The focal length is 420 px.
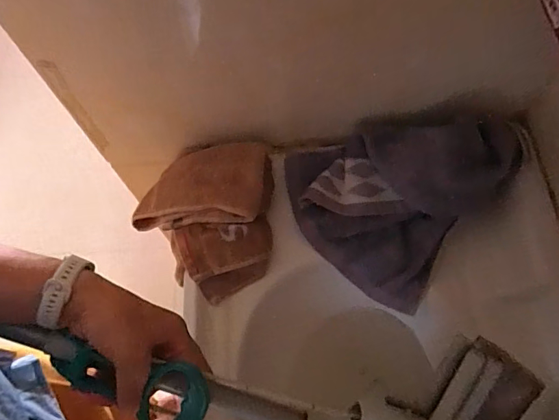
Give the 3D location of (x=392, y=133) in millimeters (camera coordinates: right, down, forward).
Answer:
(145, -98, 539)

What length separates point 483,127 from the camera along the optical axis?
1.654 feet

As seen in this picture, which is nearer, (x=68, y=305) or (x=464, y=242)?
(x=68, y=305)

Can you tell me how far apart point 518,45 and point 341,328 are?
41.9 centimetres

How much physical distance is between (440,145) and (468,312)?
0.702 feet

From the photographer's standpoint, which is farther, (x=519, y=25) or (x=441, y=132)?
(x=441, y=132)

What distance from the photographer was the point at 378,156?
0.55 m

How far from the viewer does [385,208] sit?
21.56 inches

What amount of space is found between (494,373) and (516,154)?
258mm

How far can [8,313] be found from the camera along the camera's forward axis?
0.34 metres

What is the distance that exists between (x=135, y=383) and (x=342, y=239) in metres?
0.31

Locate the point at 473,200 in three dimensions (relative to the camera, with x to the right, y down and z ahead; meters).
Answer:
(0.235, -0.011, 0.513)

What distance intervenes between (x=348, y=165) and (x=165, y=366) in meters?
0.33

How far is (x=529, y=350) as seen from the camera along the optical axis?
0.50 m

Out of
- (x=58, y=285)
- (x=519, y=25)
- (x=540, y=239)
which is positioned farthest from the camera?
(x=540, y=239)

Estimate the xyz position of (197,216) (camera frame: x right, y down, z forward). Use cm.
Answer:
(-10.6, 0.8, 54.4)

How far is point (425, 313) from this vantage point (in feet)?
1.81

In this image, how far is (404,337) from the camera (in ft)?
1.93

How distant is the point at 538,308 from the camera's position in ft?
1.63

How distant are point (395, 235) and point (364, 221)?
0.04 meters

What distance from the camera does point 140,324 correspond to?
362 millimetres

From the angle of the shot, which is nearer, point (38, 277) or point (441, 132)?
point (38, 277)

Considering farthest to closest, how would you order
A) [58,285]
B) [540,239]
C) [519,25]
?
[540,239] > [519,25] > [58,285]
